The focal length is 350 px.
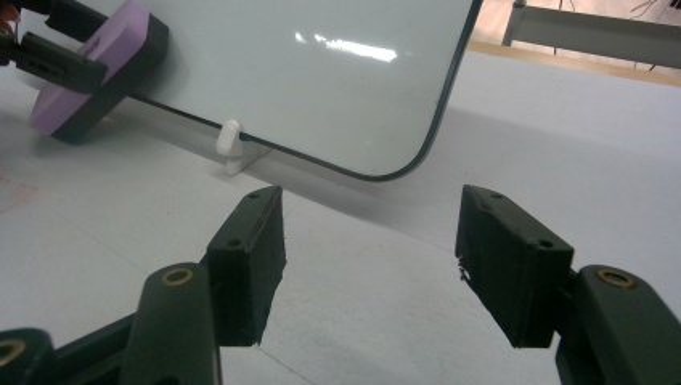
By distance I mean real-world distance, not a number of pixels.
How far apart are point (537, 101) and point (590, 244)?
0.17 m

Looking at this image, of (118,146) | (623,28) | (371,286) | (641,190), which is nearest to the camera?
(371,286)

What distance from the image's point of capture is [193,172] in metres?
0.24

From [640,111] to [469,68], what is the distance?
0.15 meters

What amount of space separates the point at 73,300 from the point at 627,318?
20.9 cm

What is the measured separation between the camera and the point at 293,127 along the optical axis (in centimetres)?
20.9

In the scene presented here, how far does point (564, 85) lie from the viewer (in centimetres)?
33.4

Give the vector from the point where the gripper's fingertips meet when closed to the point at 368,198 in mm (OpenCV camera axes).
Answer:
(9, -3, 108)

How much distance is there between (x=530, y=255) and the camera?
0.07 metres

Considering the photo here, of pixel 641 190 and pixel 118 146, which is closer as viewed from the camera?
pixel 641 190

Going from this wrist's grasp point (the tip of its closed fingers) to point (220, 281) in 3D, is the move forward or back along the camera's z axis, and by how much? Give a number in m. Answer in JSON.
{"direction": "back", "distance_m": 0.041}

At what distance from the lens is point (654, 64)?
1.40m

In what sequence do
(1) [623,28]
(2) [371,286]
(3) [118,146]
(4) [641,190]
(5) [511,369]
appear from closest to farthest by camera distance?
(5) [511,369], (2) [371,286], (4) [641,190], (3) [118,146], (1) [623,28]

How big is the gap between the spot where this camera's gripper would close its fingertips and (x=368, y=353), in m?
0.07

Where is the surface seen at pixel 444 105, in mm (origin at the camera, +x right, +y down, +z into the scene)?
(53, -45, 178)

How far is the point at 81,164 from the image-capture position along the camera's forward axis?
243mm

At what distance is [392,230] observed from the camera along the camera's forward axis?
20.0cm

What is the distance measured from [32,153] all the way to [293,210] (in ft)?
0.67

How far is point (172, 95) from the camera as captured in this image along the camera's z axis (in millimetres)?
247

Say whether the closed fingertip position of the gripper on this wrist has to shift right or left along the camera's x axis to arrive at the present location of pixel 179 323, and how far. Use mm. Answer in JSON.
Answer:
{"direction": "left", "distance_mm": 34}

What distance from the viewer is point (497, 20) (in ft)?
5.16

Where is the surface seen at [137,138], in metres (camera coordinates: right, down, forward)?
(-0.155, -0.041, 0.267)

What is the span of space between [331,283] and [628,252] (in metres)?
0.16

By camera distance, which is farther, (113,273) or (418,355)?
(113,273)

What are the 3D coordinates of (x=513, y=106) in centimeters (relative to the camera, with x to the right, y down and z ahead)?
(15.2, -7.5, 30.6)

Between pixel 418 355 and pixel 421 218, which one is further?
pixel 421 218

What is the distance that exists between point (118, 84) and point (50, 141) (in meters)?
0.09
